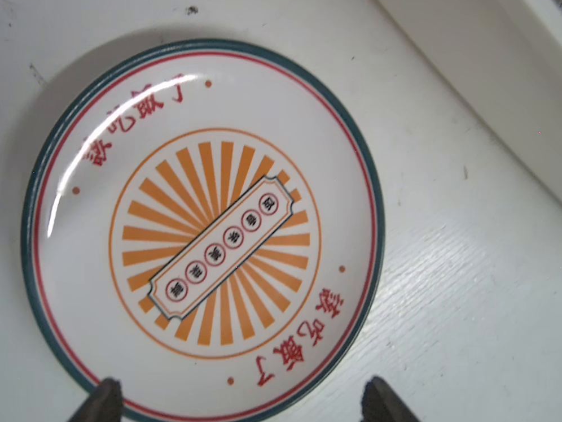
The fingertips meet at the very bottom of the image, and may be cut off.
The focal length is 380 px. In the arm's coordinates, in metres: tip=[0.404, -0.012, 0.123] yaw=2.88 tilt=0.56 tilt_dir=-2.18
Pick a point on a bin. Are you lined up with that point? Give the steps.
Bin: pixel (523, 82)
Going straight down, the gripper lands at: (193, 292)
Offset right in the picture ~ 0.149 m
Offset up in the picture ~ 0.098 m
Picture right, in the arm's axes = (cos(yaw), sin(yaw)) = (cos(2.88), sin(2.88)) = (-0.966, 0.259)
Picture up, in the arm's axes = (-sin(yaw), cos(yaw)) = (-0.259, -0.966)
Move = offset right * picture right + offset up * picture up = 0.149 * (-0.966, 0.259) + 0.098 * (-0.259, -0.966) = (-0.169, -0.056) m
New position = tip + move = (0.404, -0.012) + (-0.169, -0.056) = (0.235, -0.068) m
Length of the move = sqrt((-0.169)**2 + (-0.056)**2) = 0.178 m
Lined up (within 0.02 m)? 0.178 >= 0.02, so no
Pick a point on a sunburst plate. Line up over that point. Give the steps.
Sunburst plate: pixel (202, 238)
Going straight down, the gripper lands at: (193, 292)
Offset right in the picture ~ 0.005 m
Offset up in the picture ~ 0.027 m
Picture right, in the arm's axes = (cos(yaw), sin(yaw)) = (cos(2.88), sin(2.88)) = (-0.966, 0.259)
Picture up, in the arm's axes = (-sin(yaw), cos(yaw)) = (-0.259, -0.966)
Move = offset right * picture right + offset up * picture up = 0.005 * (-0.966, 0.259) + 0.027 * (-0.259, -0.966) = (-0.012, -0.025) m
New position = tip + move = (0.404, -0.012) + (-0.012, -0.025) = (0.392, -0.037) m
Length of the move = sqrt((-0.012)**2 + (-0.025)**2) = 0.028 m
Already lined up (within 0.02 m)? 0.028 >= 0.02, so no
